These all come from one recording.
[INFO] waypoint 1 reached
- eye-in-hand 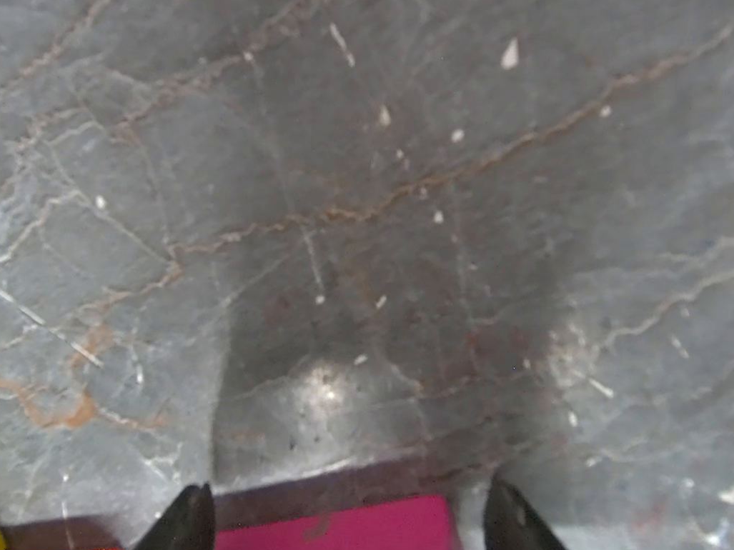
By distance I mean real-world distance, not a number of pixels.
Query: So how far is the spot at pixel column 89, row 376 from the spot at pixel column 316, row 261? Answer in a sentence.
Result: The distance of the spot at pixel column 89, row 376 from the spot at pixel column 316, row 261 is about 0.052 m.
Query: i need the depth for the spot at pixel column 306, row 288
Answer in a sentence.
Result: The spot at pixel column 306, row 288 lies at roughly 0.084 m from the camera.
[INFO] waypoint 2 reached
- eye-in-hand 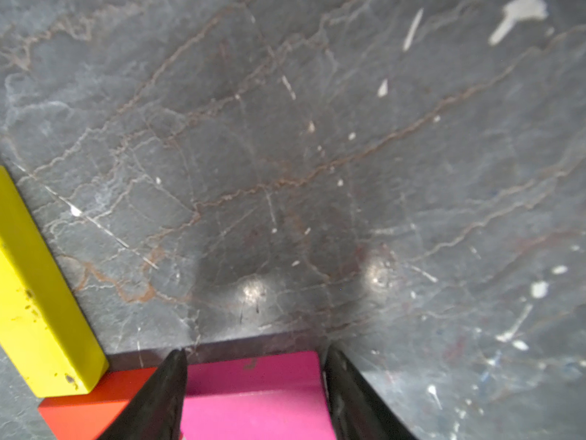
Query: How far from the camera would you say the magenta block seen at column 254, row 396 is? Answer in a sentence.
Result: The magenta block seen at column 254, row 396 appears at a camera distance of 0.087 m.
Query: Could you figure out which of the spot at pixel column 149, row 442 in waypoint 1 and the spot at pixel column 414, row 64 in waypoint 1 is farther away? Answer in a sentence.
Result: For the spot at pixel column 149, row 442 in waypoint 1 versus the spot at pixel column 414, row 64 in waypoint 1, the deeper object is the spot at pixel column 149, row 442 in waypoint 1.
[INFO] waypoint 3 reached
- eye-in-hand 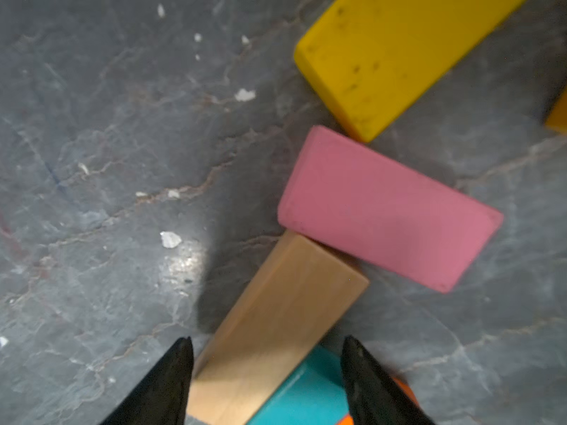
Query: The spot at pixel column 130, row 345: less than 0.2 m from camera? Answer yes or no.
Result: yes
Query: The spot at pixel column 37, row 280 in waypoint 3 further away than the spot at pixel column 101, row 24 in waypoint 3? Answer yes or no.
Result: yes
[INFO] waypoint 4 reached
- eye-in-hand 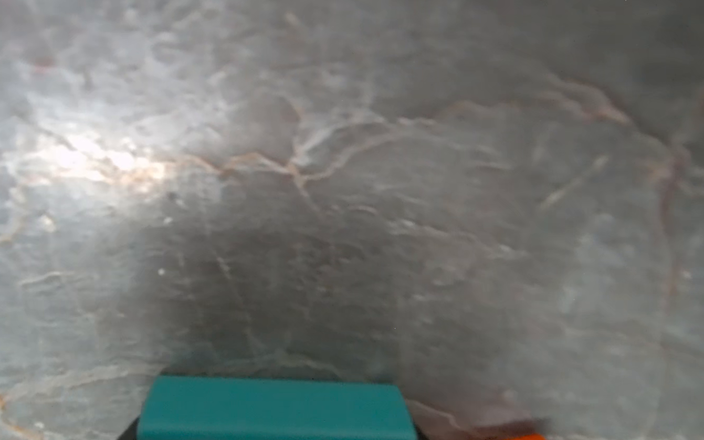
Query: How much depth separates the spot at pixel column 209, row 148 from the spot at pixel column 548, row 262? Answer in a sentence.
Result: Seen from the camera, the spot at pixel column 548, row 262 lies further off than the spot at pixel column 209, row 148 by about 0.024 m.
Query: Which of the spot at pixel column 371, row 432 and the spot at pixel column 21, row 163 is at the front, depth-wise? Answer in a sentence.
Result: Depth-wise, of the spot at pixel column 371, row 432 and the spot at pixel column 21, row 163, the nearer is the spot at pixel column 21, row 163.
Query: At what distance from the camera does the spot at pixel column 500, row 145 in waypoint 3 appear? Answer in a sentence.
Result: The distance from the camera to the spot at pixel column 500, row 145 in waypoint 3 comes out to 0.082 m.
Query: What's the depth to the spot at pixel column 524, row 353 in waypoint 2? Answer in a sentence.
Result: The range from the camera to the spot at pixel column 524, row 353 in waypoint 2 is 0.094 m.
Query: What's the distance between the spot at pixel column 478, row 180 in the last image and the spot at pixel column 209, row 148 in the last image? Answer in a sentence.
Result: The estimated distance from the spot at pixel column 209, row 148 in the last image to the spot at pixel column 478, row 180 in the last image is 0.051 m.
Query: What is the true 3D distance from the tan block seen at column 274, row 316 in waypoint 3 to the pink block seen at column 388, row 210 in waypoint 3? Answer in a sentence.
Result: Going straight from the tan block seen at column 274, row 316 in waypoint 3 to the pink block seen at column 388, row 210 in waypoint 3 covers 0.049 m.
